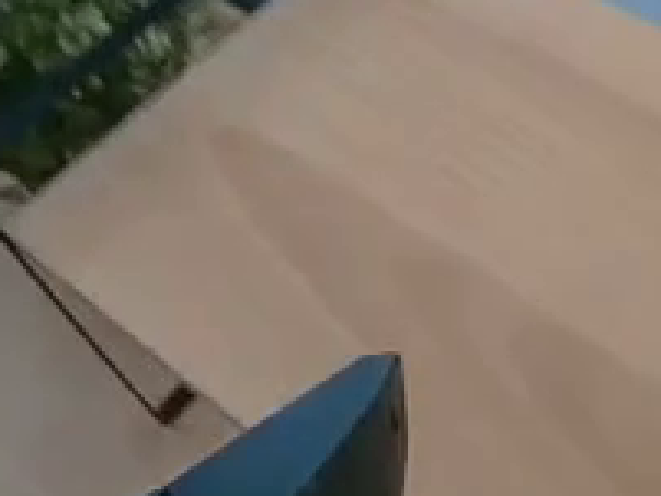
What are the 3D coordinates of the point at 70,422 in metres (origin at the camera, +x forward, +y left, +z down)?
(0.515, 0.112, 0.078)

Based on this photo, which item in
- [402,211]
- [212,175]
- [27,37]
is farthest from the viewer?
[27,37]

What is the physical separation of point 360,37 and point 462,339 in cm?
13.4

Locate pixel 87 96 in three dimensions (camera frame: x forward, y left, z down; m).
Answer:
(0.440, 0.091, -0.059)

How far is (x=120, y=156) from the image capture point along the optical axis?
389mm

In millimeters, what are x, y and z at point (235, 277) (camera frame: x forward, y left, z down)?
(349, 28, 9)

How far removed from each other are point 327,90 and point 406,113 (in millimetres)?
32

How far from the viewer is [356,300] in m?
0.332

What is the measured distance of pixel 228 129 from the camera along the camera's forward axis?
0.384m

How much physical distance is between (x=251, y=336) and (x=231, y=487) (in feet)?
0.847

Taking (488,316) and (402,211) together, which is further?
(402,211)

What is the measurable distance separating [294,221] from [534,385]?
0.099 metres

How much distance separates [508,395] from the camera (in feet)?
0.991

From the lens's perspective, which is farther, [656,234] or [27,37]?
[27,37]

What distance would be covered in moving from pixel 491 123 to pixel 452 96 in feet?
0.063

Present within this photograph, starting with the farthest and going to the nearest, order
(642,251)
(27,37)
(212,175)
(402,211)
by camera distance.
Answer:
(27,37) → (212,175) → (402,211) → (642,251)

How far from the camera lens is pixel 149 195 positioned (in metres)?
0.377

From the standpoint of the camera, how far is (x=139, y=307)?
1.158 ft

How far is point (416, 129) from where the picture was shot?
1.196ft

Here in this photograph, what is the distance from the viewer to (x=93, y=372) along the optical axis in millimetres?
528

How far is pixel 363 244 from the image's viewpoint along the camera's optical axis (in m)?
0.343

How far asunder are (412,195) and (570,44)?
83 millimetres

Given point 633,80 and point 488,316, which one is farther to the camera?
point 633,80
